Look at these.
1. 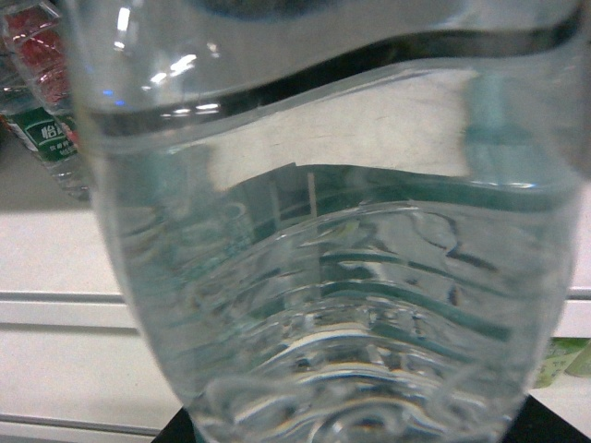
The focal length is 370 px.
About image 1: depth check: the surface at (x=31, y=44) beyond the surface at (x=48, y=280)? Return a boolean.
False
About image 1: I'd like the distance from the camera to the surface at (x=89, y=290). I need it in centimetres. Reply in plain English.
The depth of the surface at (x=89, y=290) is 31.8cm.
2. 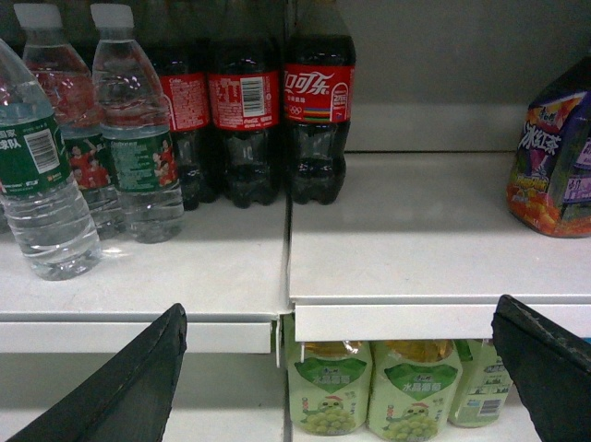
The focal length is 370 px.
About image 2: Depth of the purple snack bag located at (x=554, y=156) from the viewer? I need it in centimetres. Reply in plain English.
Along the camera's viewing axis, the purple snack bag located at (x=554, y=156) is 35.5cm out.
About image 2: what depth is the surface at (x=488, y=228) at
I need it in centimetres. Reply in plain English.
The distance from the camera to the surface at (x=488, y=228) comes out to 40.1cm.
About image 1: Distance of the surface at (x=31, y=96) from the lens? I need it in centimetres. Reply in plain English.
The surface at (x=31, y=96) appears at a camera distance of 32.6cm.
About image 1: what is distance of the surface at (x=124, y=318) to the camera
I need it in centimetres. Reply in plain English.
The camera is separated from the surface at (x=124, y=318) by 31.5cm.
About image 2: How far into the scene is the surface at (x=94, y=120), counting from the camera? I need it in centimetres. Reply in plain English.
The photo places the surface at (x=94, y=120) at a depth of 34.3cm.
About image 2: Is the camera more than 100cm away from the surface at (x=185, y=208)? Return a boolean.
False
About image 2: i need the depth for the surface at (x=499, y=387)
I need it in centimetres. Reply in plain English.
The distance from the camera to the surface at (x=499, y=387) is 42.9cm.
